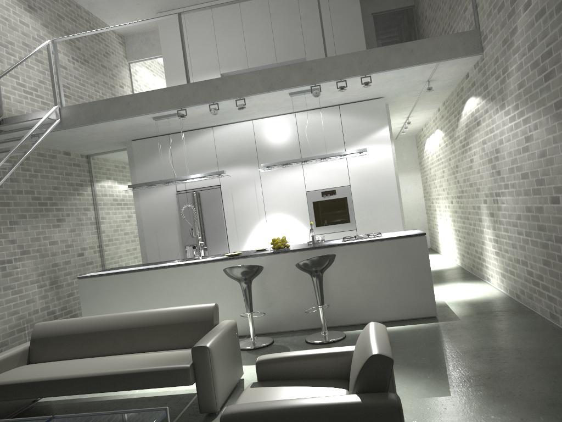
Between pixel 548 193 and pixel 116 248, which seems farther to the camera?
pixel 116 248

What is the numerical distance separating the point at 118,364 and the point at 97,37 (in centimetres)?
819

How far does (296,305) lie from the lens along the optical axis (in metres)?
5.84

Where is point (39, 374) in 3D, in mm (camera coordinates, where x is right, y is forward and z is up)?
(-1910, 3854, -1293)

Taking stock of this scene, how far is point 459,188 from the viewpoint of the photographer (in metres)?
8.31

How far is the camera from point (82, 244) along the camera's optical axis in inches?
332

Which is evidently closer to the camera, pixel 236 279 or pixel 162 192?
pixel 236 279

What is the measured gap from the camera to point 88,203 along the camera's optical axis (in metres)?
8.83

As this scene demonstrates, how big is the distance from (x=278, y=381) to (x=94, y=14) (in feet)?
31.0

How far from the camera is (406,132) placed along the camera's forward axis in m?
11.9

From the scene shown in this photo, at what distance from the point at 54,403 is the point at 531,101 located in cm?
520

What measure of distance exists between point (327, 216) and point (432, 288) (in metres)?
2.44

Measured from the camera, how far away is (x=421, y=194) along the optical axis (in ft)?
42.5

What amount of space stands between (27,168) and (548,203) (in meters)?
6.89

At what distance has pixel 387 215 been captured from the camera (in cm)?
752

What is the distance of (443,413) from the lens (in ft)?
10.3

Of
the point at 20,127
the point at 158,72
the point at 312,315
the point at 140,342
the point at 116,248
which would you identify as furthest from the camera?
the point at 158,72

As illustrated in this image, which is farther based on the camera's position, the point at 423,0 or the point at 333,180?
the point at 423,0

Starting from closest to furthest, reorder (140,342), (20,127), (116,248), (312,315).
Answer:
(140,342), (312,315), (20,127), (116,248)

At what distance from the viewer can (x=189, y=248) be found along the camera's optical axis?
26.6 feet

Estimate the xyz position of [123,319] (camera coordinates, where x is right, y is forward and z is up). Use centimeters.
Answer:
(-143, 442, -98)

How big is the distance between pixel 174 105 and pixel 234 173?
1.76 meters

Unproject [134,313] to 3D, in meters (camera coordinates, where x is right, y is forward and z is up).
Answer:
(-1.33, 4.44, -0.93)
